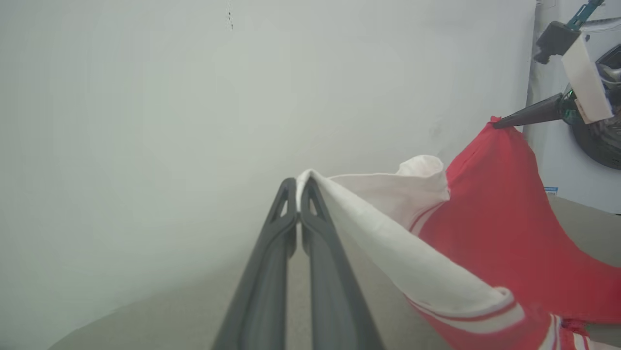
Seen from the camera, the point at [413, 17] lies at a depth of 0.679 metres.
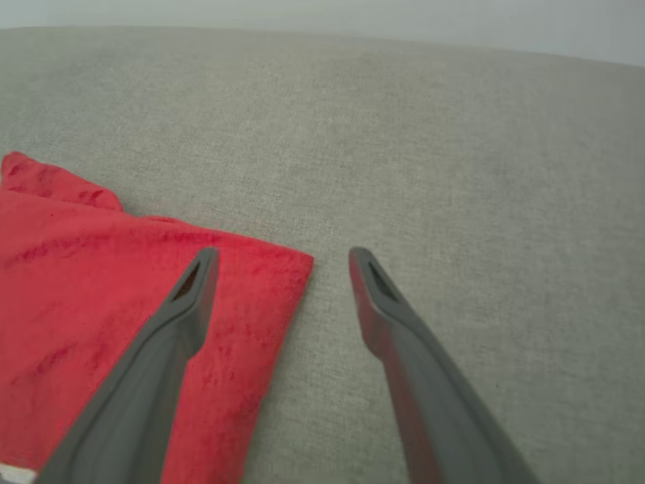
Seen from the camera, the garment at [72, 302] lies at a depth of 0.158 metres.
